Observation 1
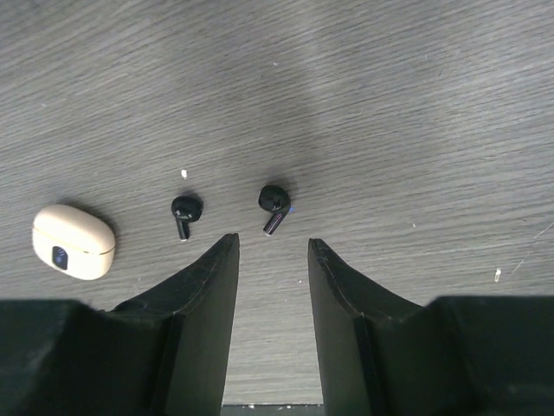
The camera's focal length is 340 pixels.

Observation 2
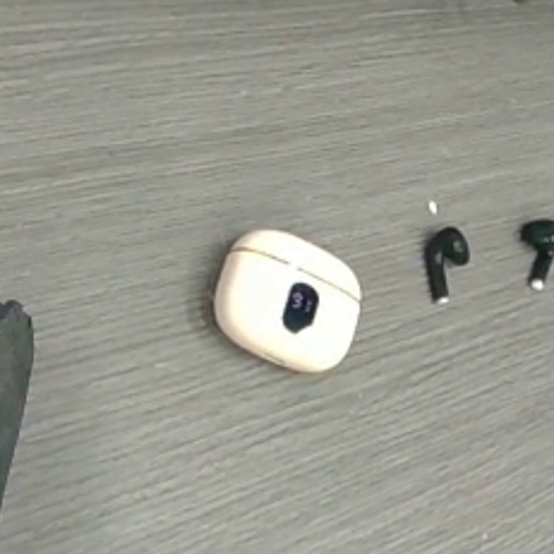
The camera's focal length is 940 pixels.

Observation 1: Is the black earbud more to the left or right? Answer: left
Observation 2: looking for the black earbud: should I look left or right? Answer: right
